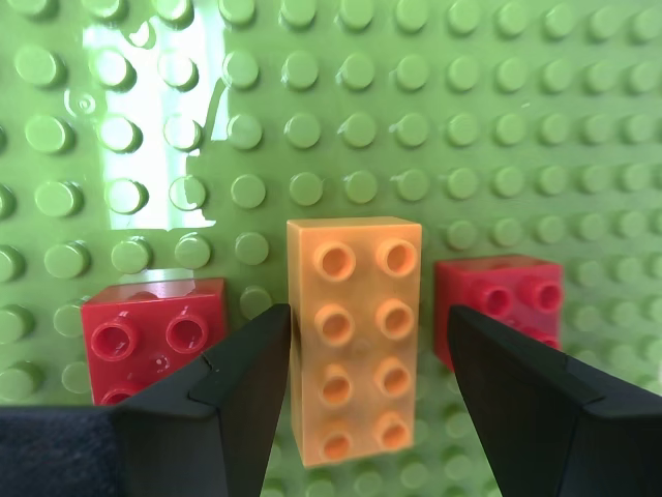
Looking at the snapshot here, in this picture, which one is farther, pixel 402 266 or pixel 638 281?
pixel 638 281

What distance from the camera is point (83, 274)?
11.2cm

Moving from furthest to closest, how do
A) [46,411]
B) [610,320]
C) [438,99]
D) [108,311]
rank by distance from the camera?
1. [610,320]
2. [438,99]
3. [108,311]
4. [46,411]

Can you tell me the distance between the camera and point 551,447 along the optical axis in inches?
2.54

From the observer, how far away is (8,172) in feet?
0.341

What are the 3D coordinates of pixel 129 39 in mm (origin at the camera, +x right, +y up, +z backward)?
(-54, 54, -104)

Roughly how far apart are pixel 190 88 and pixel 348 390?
3.55 inches

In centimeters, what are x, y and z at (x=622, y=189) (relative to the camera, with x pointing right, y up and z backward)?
(9.9, 2.0, -14.0)

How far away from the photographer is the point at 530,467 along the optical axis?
2.77 inches

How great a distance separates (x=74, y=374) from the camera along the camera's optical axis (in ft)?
0.369

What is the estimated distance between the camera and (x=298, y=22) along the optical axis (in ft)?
0.359

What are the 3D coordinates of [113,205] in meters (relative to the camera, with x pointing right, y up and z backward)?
(-0.060, 0.012, -0.109)

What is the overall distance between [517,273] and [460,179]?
0.108ft

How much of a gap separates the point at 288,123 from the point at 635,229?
12.6cm

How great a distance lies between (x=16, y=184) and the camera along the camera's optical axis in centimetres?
10.5

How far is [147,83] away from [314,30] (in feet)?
0.156

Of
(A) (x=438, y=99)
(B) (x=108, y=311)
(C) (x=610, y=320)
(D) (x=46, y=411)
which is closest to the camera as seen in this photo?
(D) (x=46, y=411)

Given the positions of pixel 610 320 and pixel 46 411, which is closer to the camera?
pixel 46 411

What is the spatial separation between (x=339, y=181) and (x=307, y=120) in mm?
20

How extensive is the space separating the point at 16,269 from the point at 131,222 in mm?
31

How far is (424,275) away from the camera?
0.131m

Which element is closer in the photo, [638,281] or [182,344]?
[182,344]

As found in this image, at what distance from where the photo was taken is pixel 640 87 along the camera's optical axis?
0.134 metres
